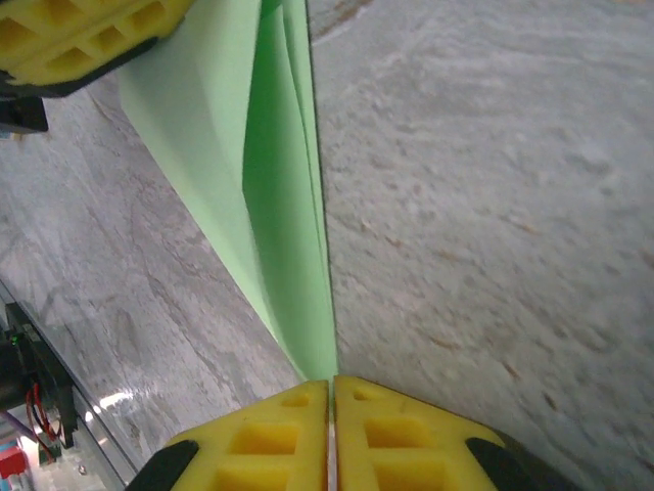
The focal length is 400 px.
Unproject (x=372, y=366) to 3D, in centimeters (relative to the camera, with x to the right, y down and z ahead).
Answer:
(1.0, 2.6, 8.7)

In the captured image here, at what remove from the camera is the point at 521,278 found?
0.204 feet

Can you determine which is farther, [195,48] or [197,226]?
[197,226]

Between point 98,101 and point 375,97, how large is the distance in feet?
0.485

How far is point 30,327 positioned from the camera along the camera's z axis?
388mm

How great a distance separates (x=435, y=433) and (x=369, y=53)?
0.068 metres

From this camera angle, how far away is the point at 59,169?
230mm

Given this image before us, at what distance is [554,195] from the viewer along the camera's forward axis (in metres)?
0.057

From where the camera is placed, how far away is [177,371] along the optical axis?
162 mm

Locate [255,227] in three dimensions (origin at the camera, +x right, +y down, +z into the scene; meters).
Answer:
(-0.019, -0.005, 0.107)

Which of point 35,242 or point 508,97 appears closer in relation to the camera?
point 508,97

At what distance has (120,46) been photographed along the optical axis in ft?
0.351

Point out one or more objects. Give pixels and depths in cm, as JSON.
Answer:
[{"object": "folded layers", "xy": [291, 225], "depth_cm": 9.6}]

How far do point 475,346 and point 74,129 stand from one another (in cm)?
21.4

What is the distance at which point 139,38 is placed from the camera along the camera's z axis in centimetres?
10.8

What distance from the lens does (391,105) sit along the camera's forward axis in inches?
2.87

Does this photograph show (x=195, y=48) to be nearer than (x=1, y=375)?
Yes
